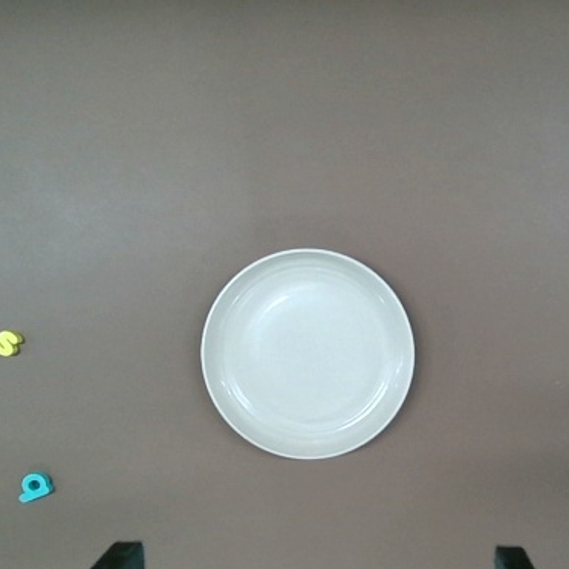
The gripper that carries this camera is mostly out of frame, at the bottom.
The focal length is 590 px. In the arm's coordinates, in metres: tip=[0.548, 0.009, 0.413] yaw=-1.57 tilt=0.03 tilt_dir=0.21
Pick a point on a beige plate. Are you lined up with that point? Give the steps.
Beige plate: at (306, 354)
Where the gripper would land: (351, 368)
Error right in the image ≈ -0.042 m
Error up in the image ≈ 0.014 m
Image right, in the arm's axes = (cos(yaw), sin(yaw)) = (cos(-1.57), sin(-1.57)) = (0.001, -1.000)
Image up, in the arm's axes = (-sin(yaw), cos(yaw)) = (1.000, 0.001)
Move = error right × image right + error up × image up = -0.042 × (0.001, -1.000) + 0.014 × (1.000, 0.001) = (0.014, 0.042) m
New position = tip + move = (0.548, 0.009) + (0.014, 0.042) = (0.562, 0.051) m
Length of the move = √(0.014² + 0.042²) = 0.044 m
Lined up (within 0.02 m)? 0.044 ≥ 0.02, so no
